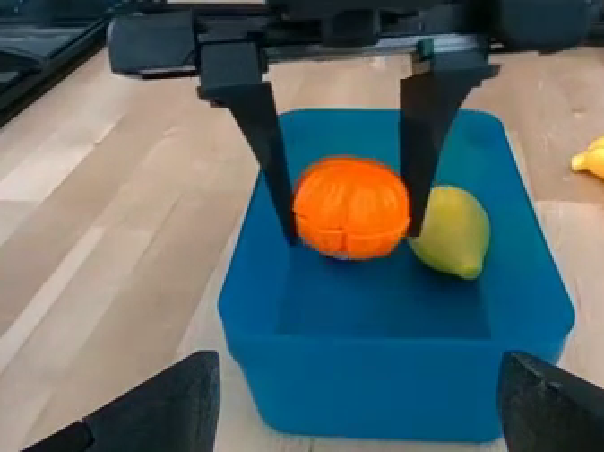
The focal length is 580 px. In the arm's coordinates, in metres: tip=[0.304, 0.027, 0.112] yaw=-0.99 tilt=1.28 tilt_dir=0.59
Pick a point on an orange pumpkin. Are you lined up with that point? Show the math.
Orange pumpkin: at (350, 199)
Where the gripper would land if lowered vertically: below the picture
Gap right in the picture ≈ 0.005 m
Gap up in the picture ≈ 0.138 m
Picture right, in the arm's axes = (cos(yaw), sin(yaw)) = (cos(-0.99), sin(-0.99)) = (0.549, -0.836)
Picture up, in the arm's axes = (-sin(yaw), cos(yaw)) = (0.836, 0.549)
Move = gap right × picture right + gap up × picture up = 0.005 × (0.549, -0.836) + 0.138 × (0.836, 0.549) = (0.118, 0.072) m
Target = tip + move = (0.304, 0.027) + (0.118, 0.072) = (0.422, 0.099) m
Distance to move = √(0.118² + 0.072²) = 0.138 m
Lined up (within 0.02 m)? 0.138 ≥ 0.02, so no
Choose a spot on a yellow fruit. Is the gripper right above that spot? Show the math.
Yellow fruit: at (450, 246)
Where the gripper would land if lowered vertically: below the picture
Gap right in the picture ≈ 0.058 m
Gap up in the picture ≈ 0.171 m
Picture right, in the arm's axes = (cos(yaw), sin(yaw)) = (cos(-0.99), sin(-0.99)) = (0.549, -0.836)
Picture up, in the arm's axes = (-sin(yaw), cos(yaw)) = (0.836, 0.549)
Move = gap right × picture right + gap up × picture up = 0.058 × (0.549, -0.836) + 0.171 × (0.836, 0.549) = (0.175, 0.045) m
Target = tip + move = (0.304, 0.027) + (0.175, 0.045) = (0.479, 0.072) m
Distance to move = √(0.175² + 0.045²) = 0.181 m
Lined up (within 0.02 m)? 0.181 ≥ 0.02, so no
